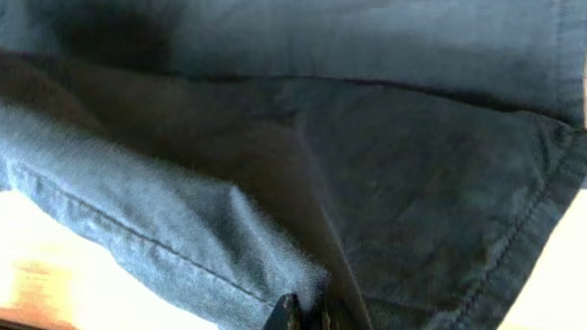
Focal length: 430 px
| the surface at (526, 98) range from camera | 8.5 in |
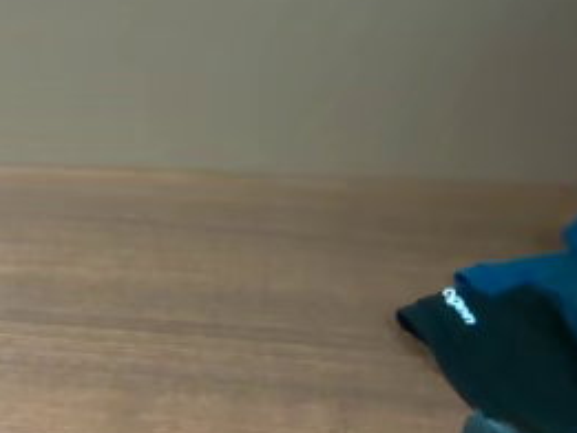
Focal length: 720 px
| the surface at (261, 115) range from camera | 24.1 in |
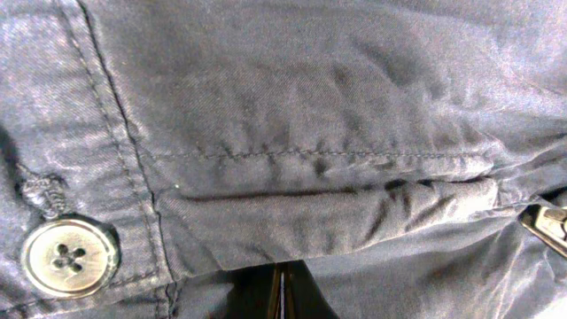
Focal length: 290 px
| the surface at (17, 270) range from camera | 2.4 in |
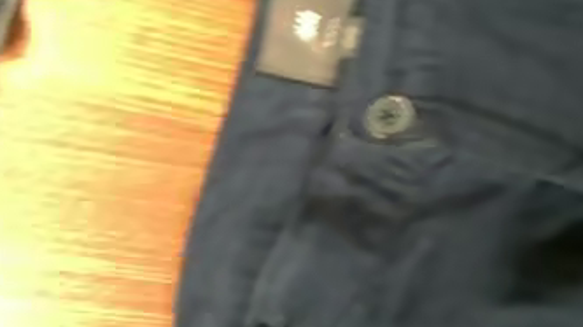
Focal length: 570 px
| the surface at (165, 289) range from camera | 9.6 in |
